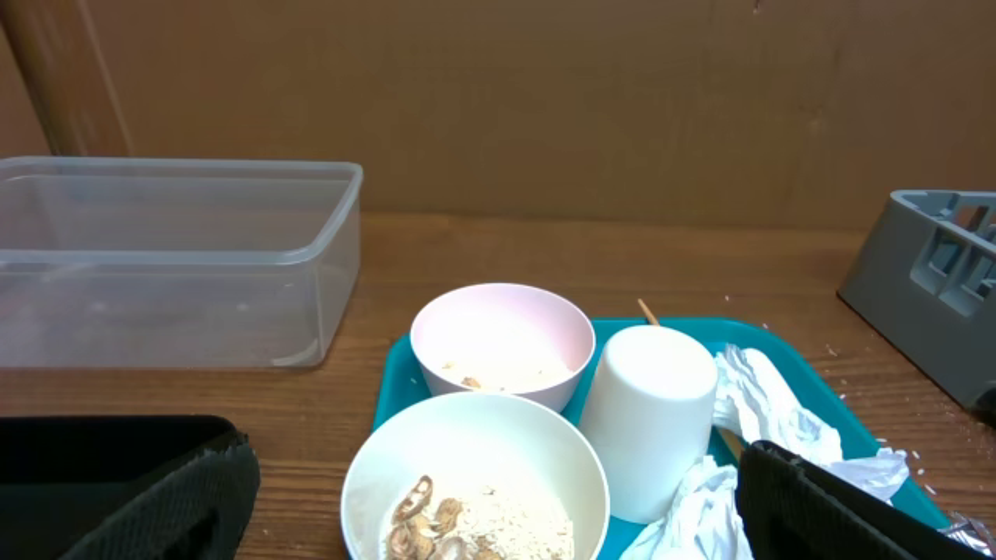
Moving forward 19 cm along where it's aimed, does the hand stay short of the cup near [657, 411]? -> No
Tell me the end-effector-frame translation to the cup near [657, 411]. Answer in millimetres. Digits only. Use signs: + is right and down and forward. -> (74, 85, 113)
